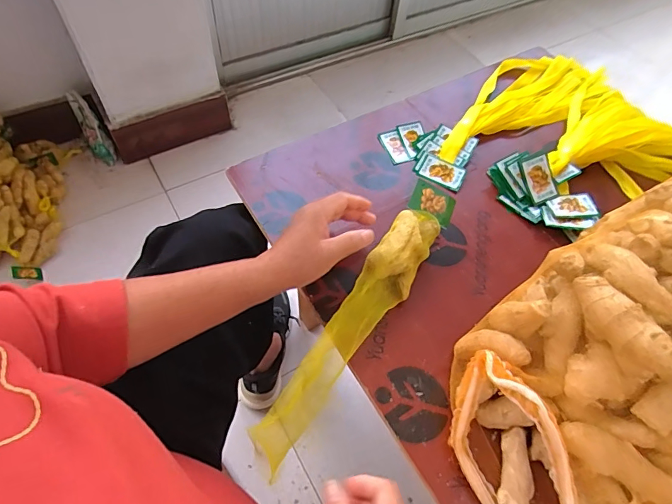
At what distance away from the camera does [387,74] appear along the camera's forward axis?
1.613 meters

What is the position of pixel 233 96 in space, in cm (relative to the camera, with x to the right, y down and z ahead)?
(-33.0, -50.3, 133.2)

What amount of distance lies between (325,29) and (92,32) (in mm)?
726

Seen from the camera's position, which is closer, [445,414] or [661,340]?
[661,340]

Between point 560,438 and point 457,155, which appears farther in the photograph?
point 457,155

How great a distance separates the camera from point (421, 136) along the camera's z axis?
24.10 inches

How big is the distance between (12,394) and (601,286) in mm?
404

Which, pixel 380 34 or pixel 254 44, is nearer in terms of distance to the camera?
pixel 254 44

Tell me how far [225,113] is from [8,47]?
1.784 ft

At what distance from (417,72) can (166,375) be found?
1575mm

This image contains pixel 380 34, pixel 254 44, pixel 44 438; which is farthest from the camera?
pixel 380 34

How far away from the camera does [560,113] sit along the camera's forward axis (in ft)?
2.167

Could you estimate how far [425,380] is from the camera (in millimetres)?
429

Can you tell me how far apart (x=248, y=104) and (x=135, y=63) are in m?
0.364

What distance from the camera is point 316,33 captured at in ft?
4.664

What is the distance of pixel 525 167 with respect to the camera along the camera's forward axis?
547mm

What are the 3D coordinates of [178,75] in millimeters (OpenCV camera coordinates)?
(-415, -467, 1086)

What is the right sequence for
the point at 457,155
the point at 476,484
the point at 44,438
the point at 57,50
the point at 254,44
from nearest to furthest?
the point at 44,438
the point at 476,484
the point at 457,155
the point at 57,50
the point at 254,44

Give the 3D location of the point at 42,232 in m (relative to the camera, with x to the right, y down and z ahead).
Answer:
(-0.702, -0.046, 0.987)

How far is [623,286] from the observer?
345 mm

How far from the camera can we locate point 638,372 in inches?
12.80

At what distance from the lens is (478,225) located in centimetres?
54.0

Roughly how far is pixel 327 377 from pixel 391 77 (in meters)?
1.468
